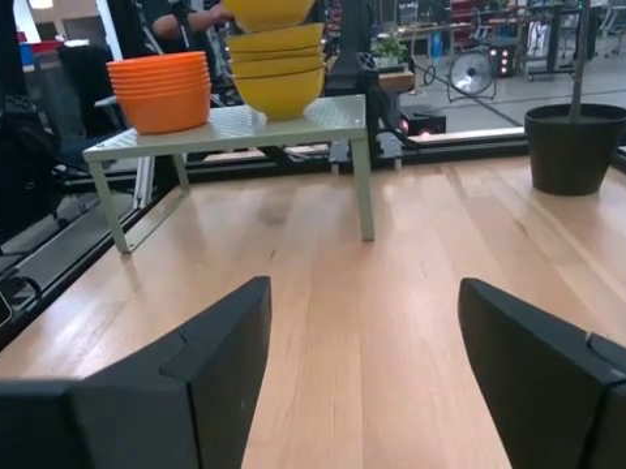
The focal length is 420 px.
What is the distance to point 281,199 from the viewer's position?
72.3 cm

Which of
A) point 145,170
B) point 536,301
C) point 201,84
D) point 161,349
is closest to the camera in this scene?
point 161,349

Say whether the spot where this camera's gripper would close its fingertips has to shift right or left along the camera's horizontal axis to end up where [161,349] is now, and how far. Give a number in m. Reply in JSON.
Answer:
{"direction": "left", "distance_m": 0.038}

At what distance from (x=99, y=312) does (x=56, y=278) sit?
0.393 feet

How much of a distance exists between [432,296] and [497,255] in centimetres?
11.4

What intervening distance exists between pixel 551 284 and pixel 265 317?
413 millimetres

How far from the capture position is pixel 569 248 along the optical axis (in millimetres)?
475

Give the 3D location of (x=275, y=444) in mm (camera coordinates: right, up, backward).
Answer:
(-26, -147, -292)

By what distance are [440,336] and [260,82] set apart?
14.48 inches

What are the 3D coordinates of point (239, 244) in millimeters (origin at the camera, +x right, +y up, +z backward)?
(-102, -14, -589)

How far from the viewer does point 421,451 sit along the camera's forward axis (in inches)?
10.76

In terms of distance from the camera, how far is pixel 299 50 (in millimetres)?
495

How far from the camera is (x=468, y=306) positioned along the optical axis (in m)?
0.10

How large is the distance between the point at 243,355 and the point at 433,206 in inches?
22.88

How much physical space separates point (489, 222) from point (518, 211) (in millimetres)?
54

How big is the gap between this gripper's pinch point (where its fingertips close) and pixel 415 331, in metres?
0.29

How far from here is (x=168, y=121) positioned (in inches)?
22.11

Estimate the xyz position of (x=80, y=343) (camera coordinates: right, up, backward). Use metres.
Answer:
(-0.233, -0.109, -0.425)

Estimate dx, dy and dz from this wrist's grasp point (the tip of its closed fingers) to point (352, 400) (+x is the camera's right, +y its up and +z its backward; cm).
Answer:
(1.7, -10.8, -21.0)

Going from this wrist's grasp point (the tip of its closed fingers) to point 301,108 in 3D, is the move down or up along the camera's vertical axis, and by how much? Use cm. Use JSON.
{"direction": "up", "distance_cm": 18.5}

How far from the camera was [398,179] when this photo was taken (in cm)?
74.7

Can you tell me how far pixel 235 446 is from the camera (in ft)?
0.26

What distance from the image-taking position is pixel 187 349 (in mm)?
67

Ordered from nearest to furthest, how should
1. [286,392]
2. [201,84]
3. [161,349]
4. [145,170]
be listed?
[161,349], [286,392], [201,84], [145,170]

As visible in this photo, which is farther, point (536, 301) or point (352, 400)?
point (536, 301)

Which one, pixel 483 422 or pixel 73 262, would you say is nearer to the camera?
pixel 483 422

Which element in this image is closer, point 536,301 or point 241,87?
point 536,301
